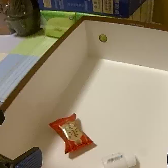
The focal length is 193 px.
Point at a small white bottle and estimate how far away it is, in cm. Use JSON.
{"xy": [118, 161], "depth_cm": 27.4}
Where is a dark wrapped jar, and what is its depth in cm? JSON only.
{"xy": [19, 0], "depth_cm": 49.5}
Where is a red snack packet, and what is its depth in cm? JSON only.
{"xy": [72, 133], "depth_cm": 31.0}
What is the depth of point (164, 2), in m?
0.565
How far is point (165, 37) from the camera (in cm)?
37.9
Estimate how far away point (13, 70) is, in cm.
47.7
